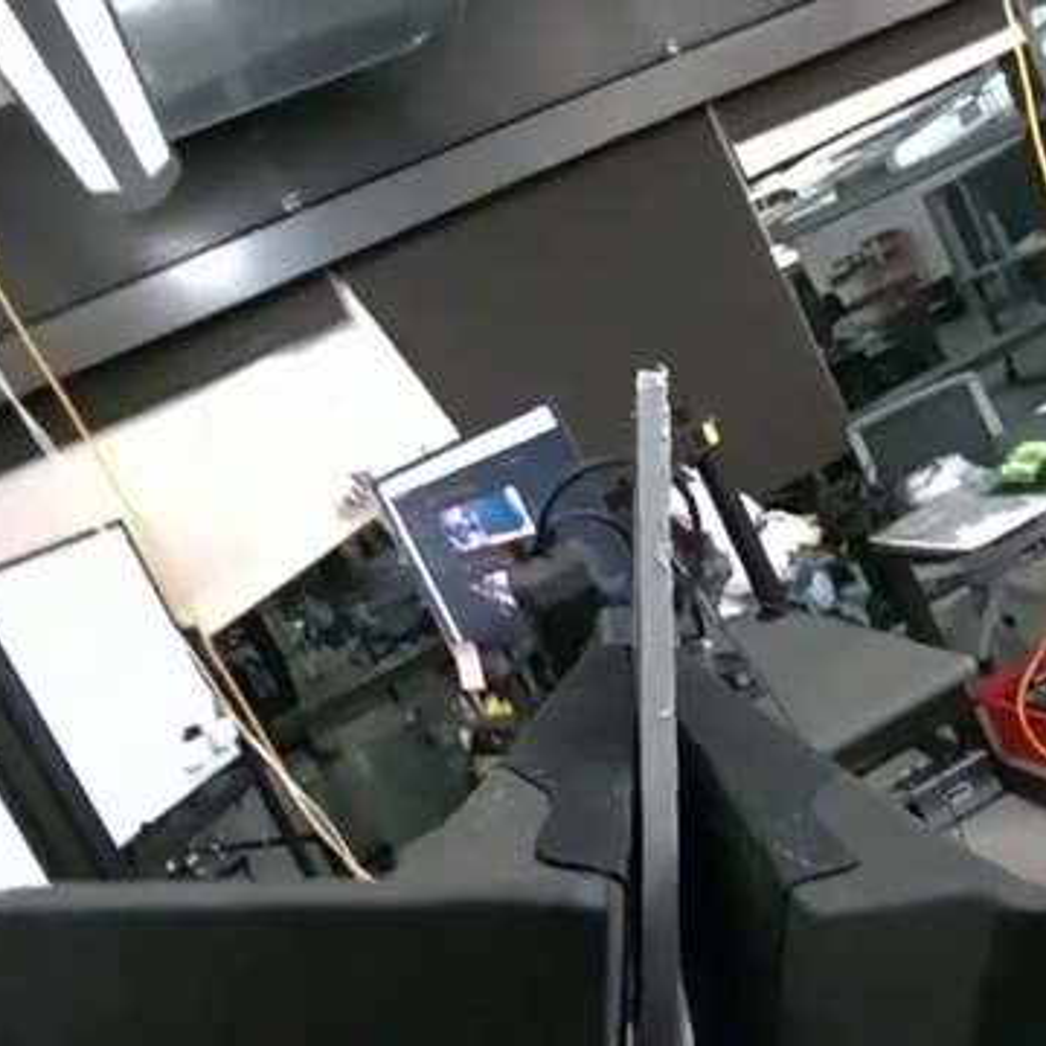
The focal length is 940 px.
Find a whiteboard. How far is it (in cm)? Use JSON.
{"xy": [76, 611], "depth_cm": 261.3}
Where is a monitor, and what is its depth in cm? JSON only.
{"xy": [939, 422], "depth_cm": 295.8}
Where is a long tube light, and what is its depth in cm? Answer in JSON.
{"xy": [68, 74], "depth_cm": 155.0}
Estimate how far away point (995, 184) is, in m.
3.562
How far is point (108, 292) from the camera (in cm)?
290.7
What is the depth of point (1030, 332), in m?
3.611
